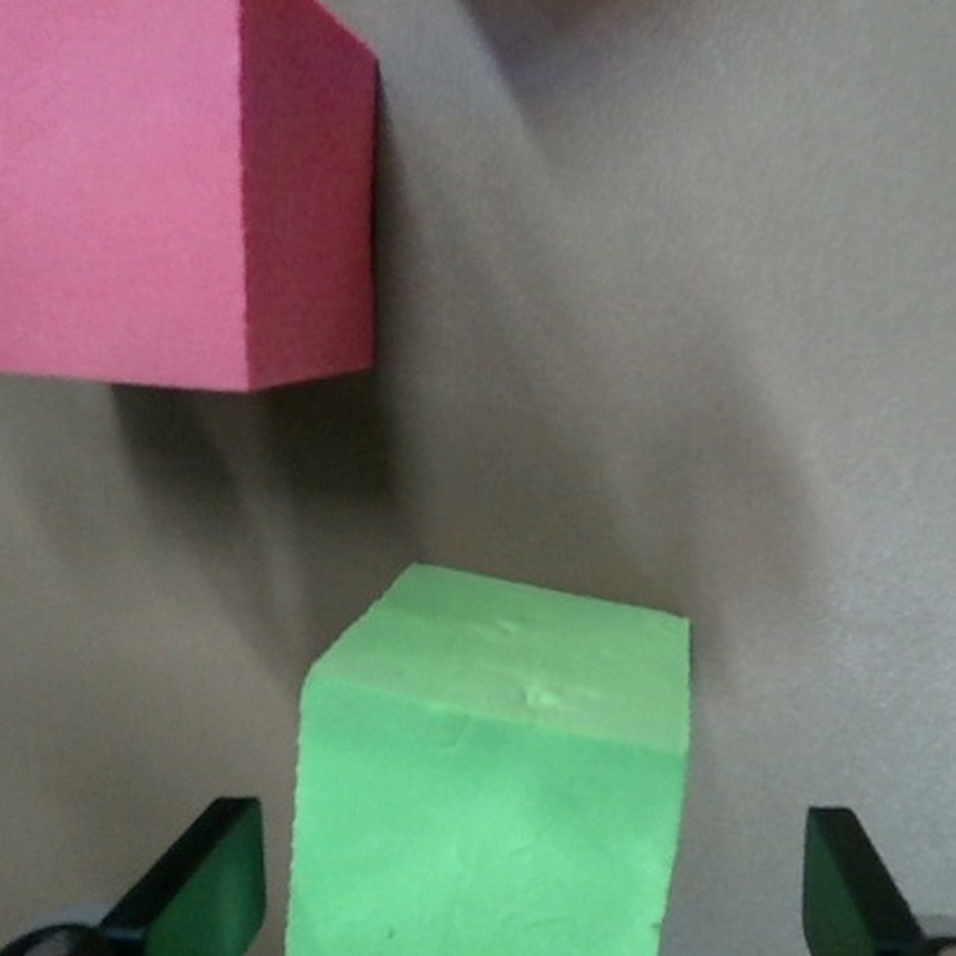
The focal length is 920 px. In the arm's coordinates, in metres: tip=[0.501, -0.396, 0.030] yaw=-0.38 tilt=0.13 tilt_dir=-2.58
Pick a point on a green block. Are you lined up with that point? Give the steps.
Green block: pixel (494, 767)
Spot straight below the gripper: (535, 853)
Error right in the picture ≈ -0.002 m
Error up in the picture ≈ 0.028 m
Picture right, in the arm's axes = (cos(yaw), sin(yaw)) = (cos(-0.38), sin(-0.38)) = (0.929, -0.371)
Picture up, in the arm's axes = (-sin(yaw), cos(yaw)) = (0.371, 0.929)
Move = error right · picture right + error up · picture up = -0.002 · (0.929, -0.371) + 0.028 · (0.371, 0.929) = (0.009, 0.027) m
New position = tip + move = (0.501, -0.396) + (0.009, 0.027) = (0.510, -0.369) m
Length of the move = √(0.009² + 0.027²) = 0.028 m
Lined up (within 0.02 m)? 0.028 ≥ 0.02, so no
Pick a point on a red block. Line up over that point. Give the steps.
Red block: pixel (107, 126)
Spot straight below the gripper: (535, 853)
Error right in the picture ≈ -0.050 m
Error up in the picture ≈ 0.120 m
Picture right, in the arm's axes = (cos(yaw), sin(yaw)) = (cos(-0.38), sin(-0.38)) = (0.929, -0.371)
Picture up, in the arm's axes = (-sin(yaw), cos(yaw)) = (0.371, 0.929)
Move = error right · picture right + error up · picture up = -0.050 · (0.929, -0.371) + 0.120 · (0.371, 0.929) = (-0.002, 0.130) m
New position = tip + move = (0.501, -0.396) + (-0.002, 0.130) = (0.499, -0.266) m
Length of the move = √((-0.002)² + 0.130²) = 0.130 m
Already lined up (within 0.02 m)? 0.130 ≥ 0.02, so no
